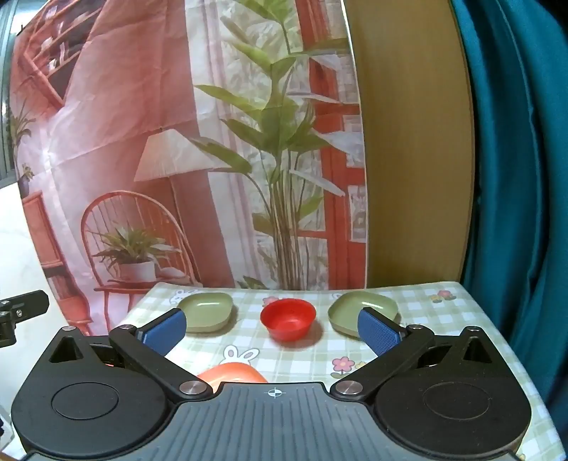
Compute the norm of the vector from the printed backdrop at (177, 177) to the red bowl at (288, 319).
0.453 meters.
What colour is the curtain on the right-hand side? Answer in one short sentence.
The curtain is teal blue.
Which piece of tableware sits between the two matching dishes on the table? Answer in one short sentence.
A red bowl sits between the two matching dishes.
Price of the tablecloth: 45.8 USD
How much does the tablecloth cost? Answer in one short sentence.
The tablecloth costs 45.8 USD.
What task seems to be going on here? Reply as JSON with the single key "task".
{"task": "picking up or arranging dishes on a table"}
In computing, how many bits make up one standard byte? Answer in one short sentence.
One standard byte is made up of eight bits.
